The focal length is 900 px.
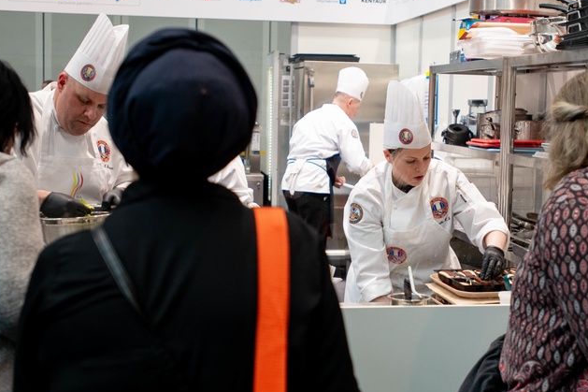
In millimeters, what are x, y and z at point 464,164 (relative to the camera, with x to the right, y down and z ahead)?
(937, -175, 4964)

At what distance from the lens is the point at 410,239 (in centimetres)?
326

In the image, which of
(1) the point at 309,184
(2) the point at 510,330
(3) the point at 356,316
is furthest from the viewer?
(1) the point at 309,184

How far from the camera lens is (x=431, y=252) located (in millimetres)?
3316

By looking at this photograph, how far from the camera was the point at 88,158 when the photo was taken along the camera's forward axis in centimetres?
294

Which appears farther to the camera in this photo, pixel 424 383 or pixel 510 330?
pixel 424 383

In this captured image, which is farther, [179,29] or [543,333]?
[543,333]

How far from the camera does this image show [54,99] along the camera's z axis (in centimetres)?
292

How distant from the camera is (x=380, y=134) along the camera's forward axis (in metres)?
6.95

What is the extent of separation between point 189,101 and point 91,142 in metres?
1.93

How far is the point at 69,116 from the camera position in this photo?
9.40 feet

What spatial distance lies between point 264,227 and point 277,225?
20 mm

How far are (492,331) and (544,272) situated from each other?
2.82 feet

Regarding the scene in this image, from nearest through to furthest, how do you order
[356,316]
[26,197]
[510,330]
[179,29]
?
[179,29] → [26,197] → [510,330] → [356,316]

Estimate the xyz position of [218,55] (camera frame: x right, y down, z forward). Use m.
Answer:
(-0.10, -0.18, 1.20)

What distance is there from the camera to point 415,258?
10.9ft

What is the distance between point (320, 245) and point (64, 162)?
1.83 metres

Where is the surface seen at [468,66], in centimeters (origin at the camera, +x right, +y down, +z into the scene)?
(83, -61, 432)

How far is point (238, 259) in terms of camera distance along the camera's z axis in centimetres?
116

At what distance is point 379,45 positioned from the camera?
8143 mm

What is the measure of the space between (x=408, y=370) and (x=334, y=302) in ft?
4.40

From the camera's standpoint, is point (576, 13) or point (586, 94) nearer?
point (586, 94)

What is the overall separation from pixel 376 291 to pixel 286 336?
6.12ft
